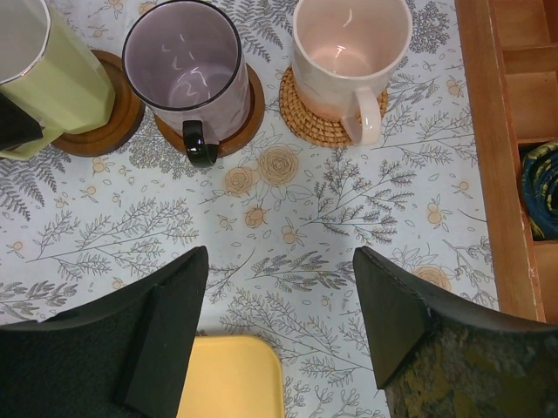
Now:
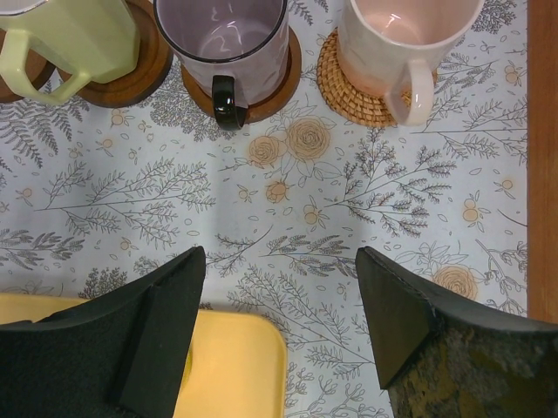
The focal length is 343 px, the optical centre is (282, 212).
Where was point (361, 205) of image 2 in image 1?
[334, 220]
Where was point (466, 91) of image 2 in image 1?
[415, 106]
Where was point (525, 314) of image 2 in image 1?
[497, 304]
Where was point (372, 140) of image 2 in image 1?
[337, 160]
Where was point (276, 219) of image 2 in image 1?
[258, 243]
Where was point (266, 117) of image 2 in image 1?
[237, 150]
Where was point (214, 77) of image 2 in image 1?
[184, 122]
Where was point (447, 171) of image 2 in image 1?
[409, 180]
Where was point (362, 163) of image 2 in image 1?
[330, 181]
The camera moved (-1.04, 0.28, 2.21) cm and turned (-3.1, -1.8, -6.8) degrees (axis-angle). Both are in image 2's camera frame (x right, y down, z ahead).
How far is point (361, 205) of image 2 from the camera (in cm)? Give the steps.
Match in image 1: (334, 220)
Lens distortion: small
Corrected for the turn = (334, 220) rotated by (3.1, 1.8, 6.8) degrees = (345, 208)
Shift in x = 345 - 361 = -16 px
Pixels from centre = 345 - 282 = 63 px
Depth = (focal length · move right - pixels from centre · move ahead) / shift = (343 · (-1.04) - 63 · 2.21) / (-16) = (-356.72 - 139.23) / (-16) = -495.95 / (-16) = 31.0 cm
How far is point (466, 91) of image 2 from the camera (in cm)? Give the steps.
Match in image 1: (415, 106)
Lens distortion: small
Corrected for the turn = (415, 106) rotated by (3.1, 1.8, 6.8) degrees = (443, 102)
Shift in x = 443 - 466 = -23 px
Pixels from centre = 443 - 282 = 161 px
Depth = (focal length · move right - pixels from centre · move ahead) / shift = (343 · (-1.04) - 161 · 2.21) / (-23) = (-356.72 - 355.81) / (-23) = -712.53 / (-23) = 31.0 cm
